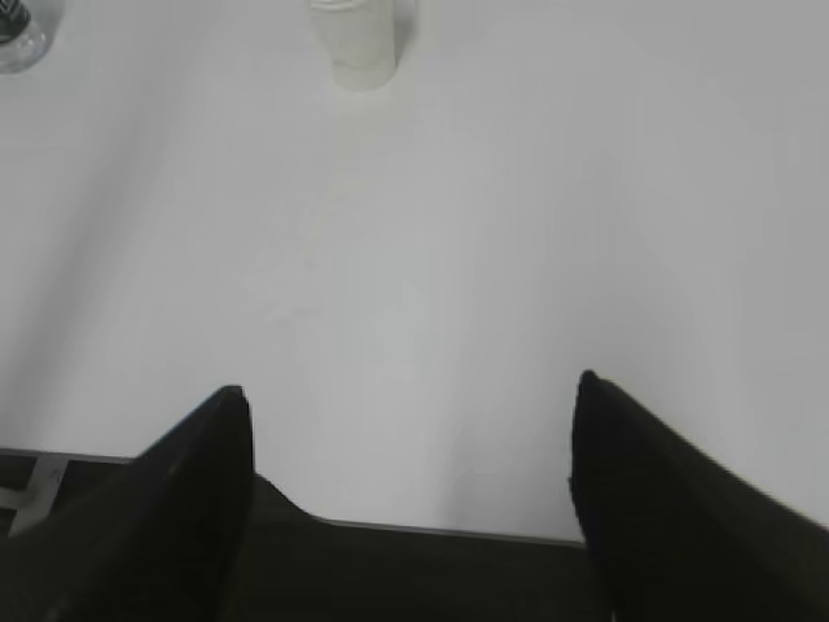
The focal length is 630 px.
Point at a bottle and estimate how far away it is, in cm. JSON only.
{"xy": [355, 29], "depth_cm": 45.6}
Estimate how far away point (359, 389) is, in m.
0.385
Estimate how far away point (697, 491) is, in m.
0.080
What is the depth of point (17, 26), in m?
0.559
